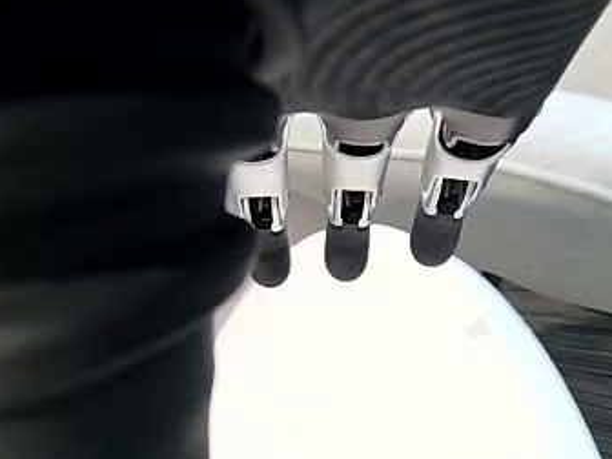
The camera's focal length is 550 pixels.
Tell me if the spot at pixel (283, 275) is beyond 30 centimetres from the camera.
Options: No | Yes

No

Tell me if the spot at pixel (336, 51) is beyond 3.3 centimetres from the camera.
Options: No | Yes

Yes

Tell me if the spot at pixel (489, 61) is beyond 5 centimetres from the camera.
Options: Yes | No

Yes

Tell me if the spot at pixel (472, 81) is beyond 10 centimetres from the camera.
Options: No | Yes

No

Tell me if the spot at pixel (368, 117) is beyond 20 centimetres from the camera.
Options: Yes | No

No

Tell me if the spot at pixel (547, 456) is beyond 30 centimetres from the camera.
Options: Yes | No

No

